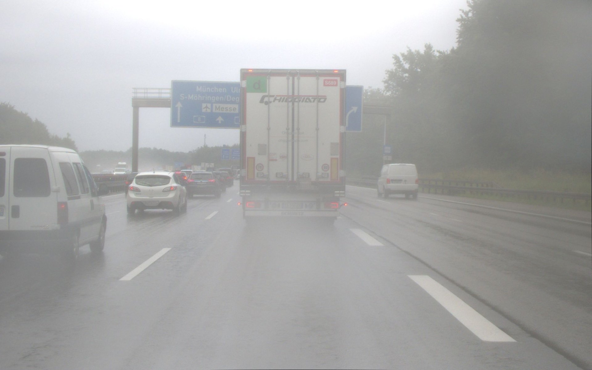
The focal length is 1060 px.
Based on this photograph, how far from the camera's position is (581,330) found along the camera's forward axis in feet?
33.8

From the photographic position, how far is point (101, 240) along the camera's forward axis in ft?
59.7

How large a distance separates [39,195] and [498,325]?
777 cm

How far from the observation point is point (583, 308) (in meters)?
11.6

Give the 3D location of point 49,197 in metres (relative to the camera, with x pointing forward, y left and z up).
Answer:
(15.48, 3.58, -0.24)

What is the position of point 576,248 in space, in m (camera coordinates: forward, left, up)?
(20.68, -5.53, -1.31)

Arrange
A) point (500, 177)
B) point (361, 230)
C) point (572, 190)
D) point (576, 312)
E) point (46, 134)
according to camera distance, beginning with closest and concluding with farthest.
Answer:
point (576, 312) < point (46, 134) < point (361, 230) < point (572, 190) < point (500, 177)

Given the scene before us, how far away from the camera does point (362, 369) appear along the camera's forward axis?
83.3 ft

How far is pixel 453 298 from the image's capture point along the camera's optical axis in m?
12.6

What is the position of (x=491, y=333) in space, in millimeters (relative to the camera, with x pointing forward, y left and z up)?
(9968, -1865, -1426)

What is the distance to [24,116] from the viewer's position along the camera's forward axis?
1550cm

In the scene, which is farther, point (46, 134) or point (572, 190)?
point (572, 190)

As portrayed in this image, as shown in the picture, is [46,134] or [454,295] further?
[46,134]

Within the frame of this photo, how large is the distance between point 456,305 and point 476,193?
62.2m

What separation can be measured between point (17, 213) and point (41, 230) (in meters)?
0.42

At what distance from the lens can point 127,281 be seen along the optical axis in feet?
46.5

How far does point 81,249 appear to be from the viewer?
15.5 meters

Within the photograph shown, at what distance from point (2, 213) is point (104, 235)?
1499 millimetres

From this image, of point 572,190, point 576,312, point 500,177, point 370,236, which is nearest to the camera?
point 576,312

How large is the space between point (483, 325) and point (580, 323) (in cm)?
103

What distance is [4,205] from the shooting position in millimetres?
15462

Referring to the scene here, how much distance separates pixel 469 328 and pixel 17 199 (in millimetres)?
7859

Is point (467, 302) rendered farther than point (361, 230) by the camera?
No
